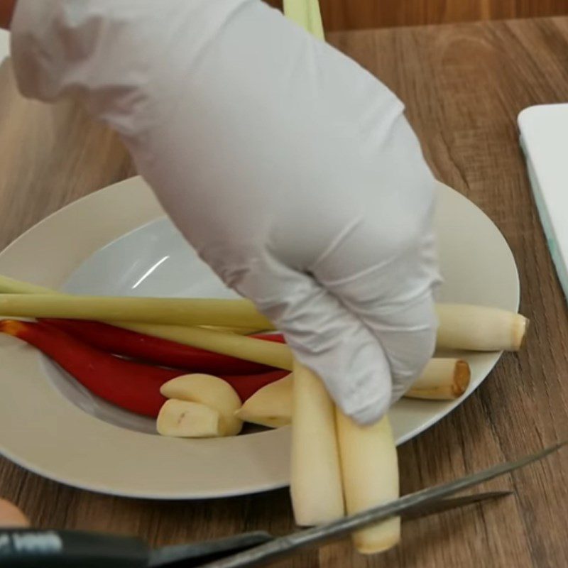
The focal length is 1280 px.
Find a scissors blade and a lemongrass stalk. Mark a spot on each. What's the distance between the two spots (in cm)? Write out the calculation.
Scissors blade: at (453, 503), depth ≈ 49.0 cm
Lemongrass stalk: at (221, 343), depth ≈ 56.4 cm
Difference across the image ≈ 10.9 cm
Depth difference = 56.4 - 49.0 = 7.4 cm
Total distance = √(difference across the image² + depth difference²) = √(10.9² + 7.4²) = 13.2 cm
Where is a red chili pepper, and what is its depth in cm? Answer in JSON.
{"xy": [157, 348], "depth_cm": 58.3}
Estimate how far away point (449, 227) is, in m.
0.603
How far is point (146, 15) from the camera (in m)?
0.456
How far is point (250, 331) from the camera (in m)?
0.583
